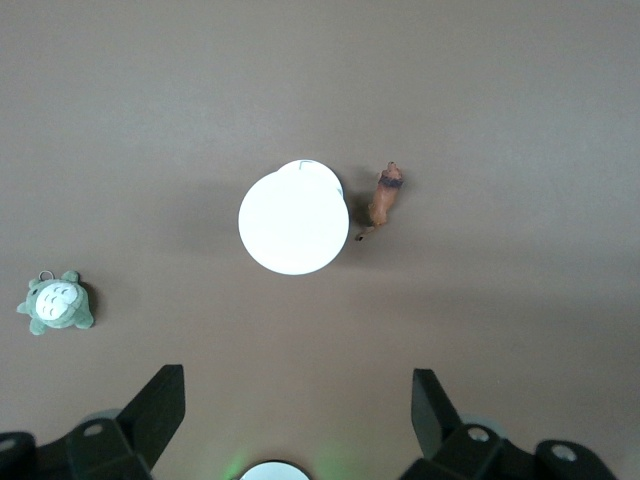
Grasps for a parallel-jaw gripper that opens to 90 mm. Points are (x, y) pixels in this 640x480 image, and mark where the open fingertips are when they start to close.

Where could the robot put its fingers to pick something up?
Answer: [[369, 189], [401, 198]]

